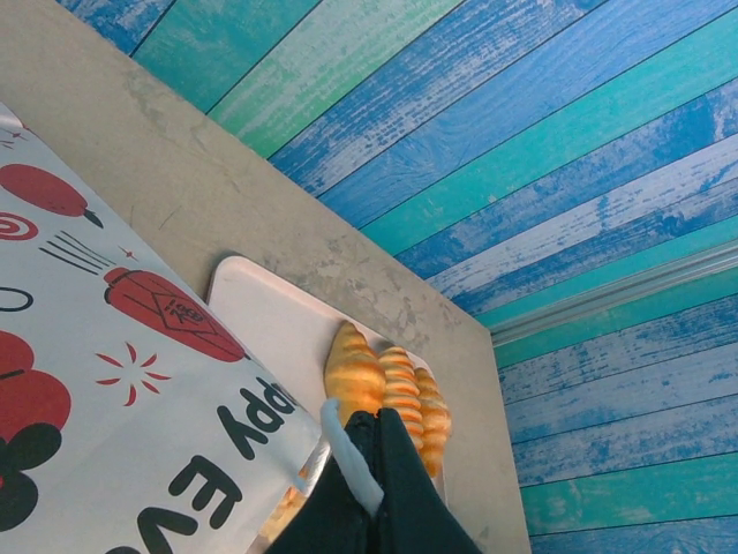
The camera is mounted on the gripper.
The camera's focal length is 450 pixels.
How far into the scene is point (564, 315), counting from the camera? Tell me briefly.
The z-distance from the camera to point (564, 315) is 0.924 m.
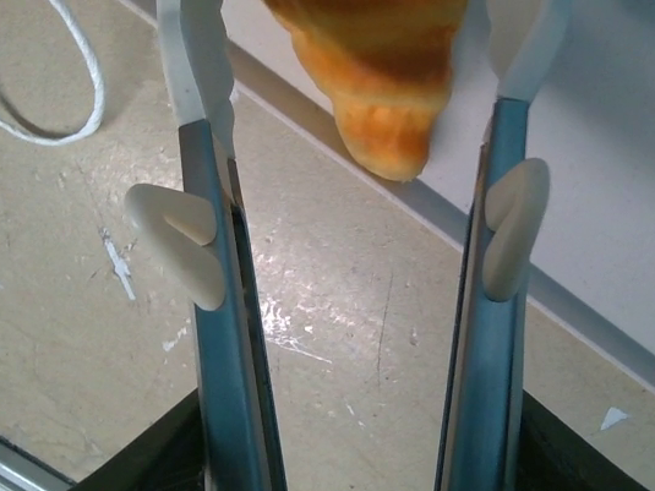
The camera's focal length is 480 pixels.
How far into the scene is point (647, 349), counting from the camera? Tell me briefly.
The z-distance from the camera to point (647, 349) is 0.197 m.
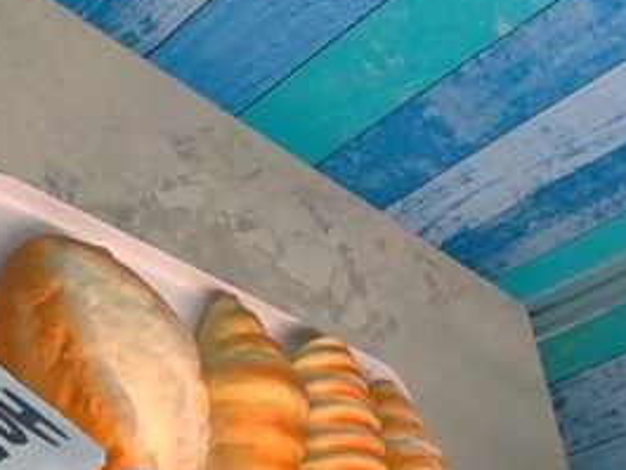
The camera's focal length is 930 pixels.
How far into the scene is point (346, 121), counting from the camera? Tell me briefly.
The z-distance from the camera to point (346, 121) is 0.759 m.
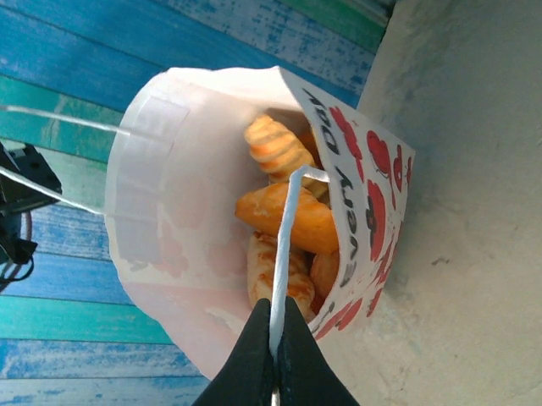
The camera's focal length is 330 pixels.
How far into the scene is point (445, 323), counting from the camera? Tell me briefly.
The z-distance from the camera to point (445, 323) is 0.345 m.
